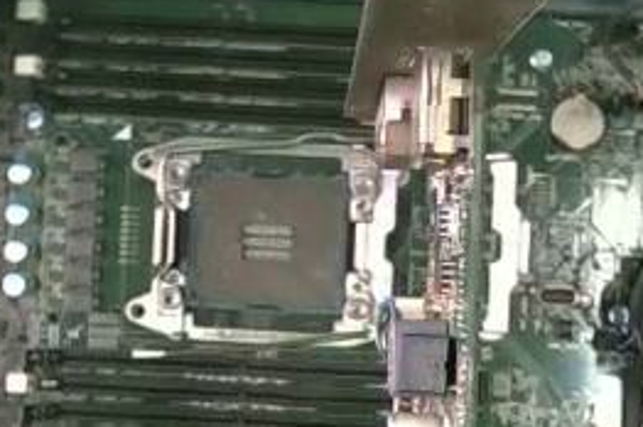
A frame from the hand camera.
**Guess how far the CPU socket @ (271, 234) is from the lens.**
about 14.2 inches

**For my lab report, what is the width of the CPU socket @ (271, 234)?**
about 3.3 inches

